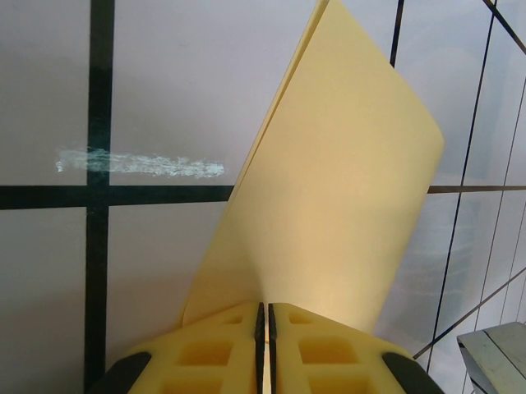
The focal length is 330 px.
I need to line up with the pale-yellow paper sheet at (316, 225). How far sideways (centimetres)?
1.6 centimetres to the right.
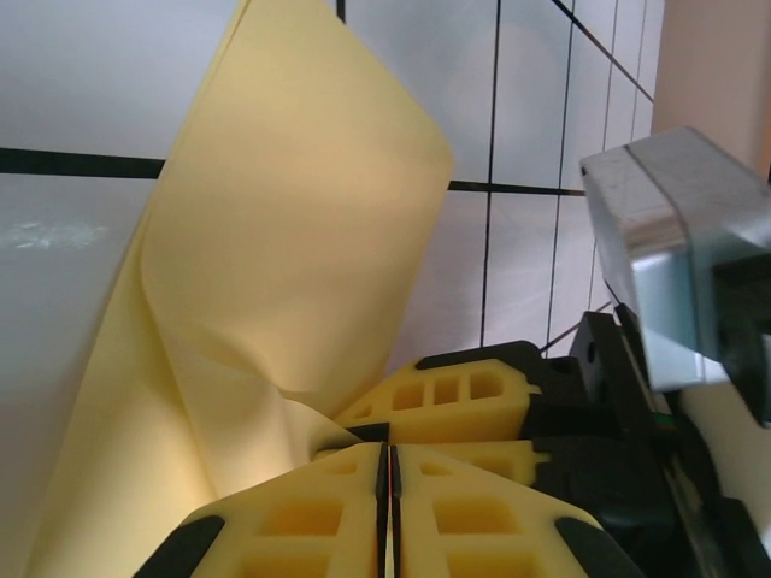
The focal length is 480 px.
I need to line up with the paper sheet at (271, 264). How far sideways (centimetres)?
3.0 centimetres to the left.
